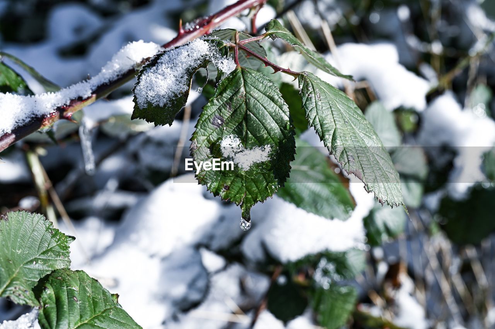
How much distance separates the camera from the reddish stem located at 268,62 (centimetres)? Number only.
23.7

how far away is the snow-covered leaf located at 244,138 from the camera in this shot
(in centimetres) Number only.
23.3

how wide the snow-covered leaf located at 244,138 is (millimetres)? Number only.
42

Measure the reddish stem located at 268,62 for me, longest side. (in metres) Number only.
0.029

